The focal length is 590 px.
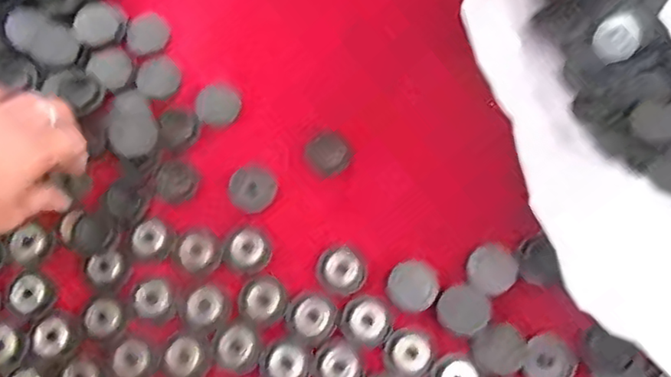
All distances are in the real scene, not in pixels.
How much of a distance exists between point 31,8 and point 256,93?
177mm

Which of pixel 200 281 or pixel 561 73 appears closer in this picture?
pixel 200 281

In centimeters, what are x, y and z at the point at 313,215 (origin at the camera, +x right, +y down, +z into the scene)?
(-1.5, 1.9, 41.1)

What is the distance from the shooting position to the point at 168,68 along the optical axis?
45.1 centimetres

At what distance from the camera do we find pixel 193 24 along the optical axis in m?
0.468

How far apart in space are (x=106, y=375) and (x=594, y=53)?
15.97 inches

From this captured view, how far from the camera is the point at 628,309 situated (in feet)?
1.208

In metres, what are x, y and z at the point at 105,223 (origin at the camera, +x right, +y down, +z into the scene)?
(-0.158, 0.024, 0.407)

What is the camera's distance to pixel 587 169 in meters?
0.413

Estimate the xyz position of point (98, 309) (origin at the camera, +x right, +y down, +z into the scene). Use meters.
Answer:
(-0.157, 0.080, 0.393)

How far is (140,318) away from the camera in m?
0.390

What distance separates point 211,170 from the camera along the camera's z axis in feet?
1.400

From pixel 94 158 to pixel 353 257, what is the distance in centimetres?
19.6

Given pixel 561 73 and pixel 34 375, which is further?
pixel 561 73

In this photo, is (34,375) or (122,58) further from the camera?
(122,58)

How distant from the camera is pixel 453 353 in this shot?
1.261 feet

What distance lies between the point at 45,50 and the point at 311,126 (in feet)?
0.674

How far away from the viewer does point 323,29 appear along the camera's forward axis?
45.7cm

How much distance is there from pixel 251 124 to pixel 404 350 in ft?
0.632

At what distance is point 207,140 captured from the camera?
17.12 inches

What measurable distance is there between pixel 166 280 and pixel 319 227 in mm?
108
